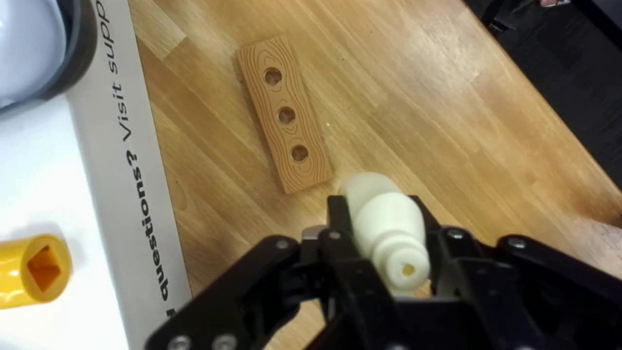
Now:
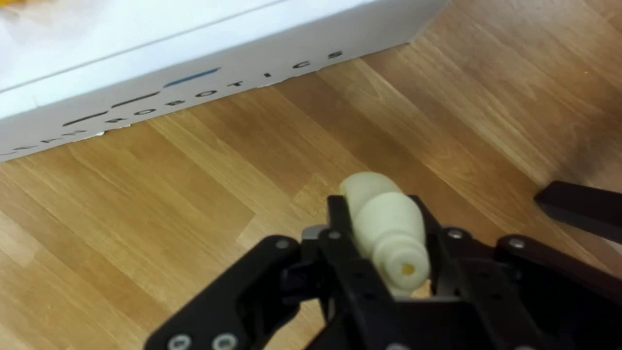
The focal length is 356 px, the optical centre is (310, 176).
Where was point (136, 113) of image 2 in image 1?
out of view
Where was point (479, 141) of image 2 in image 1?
out of view
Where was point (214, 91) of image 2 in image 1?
out of view
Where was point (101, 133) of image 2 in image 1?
out of view
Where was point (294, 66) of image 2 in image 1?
out of view
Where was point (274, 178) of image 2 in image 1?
out of view
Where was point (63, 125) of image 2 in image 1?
out of view
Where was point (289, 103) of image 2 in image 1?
out of view
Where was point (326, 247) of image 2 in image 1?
on the gripper
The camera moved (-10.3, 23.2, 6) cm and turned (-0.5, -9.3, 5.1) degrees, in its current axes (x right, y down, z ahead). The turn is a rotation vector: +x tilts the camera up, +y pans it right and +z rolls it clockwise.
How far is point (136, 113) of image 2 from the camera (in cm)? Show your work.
Same point in image 1: out of view, so can't triangulate
Depth by eye ≈ 22.1 cm
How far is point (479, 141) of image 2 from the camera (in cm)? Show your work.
Same point in image 1: out of view, so can't triangulate
Depth by eye ≈ 24.6 cm
